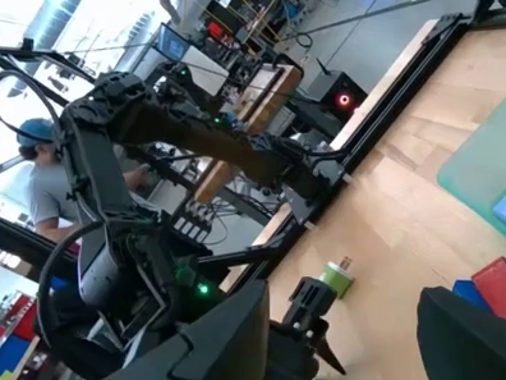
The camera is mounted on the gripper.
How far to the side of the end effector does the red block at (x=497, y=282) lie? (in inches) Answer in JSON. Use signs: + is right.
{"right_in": 5.9}
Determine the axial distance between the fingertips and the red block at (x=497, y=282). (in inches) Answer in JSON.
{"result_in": 8.4}
